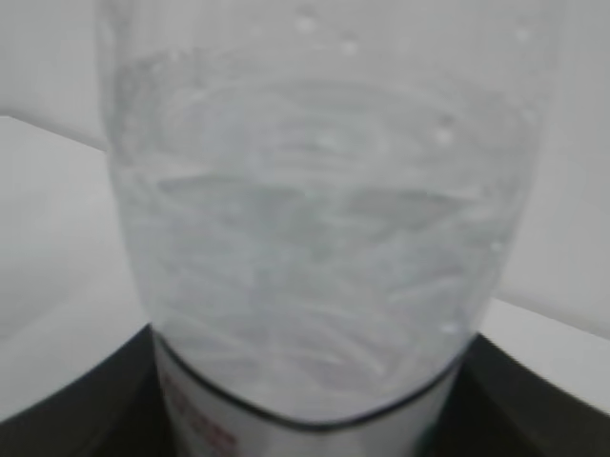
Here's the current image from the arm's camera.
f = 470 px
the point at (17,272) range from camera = 42.3 cm
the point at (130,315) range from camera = 39.0 cm
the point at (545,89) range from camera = 36.5 cm
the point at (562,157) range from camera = 38.3 cm
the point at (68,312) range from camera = 38.8 cm
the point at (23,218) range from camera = 49.8 cm
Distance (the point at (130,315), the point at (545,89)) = 37.8 cm
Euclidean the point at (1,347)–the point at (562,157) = 45.8 cm
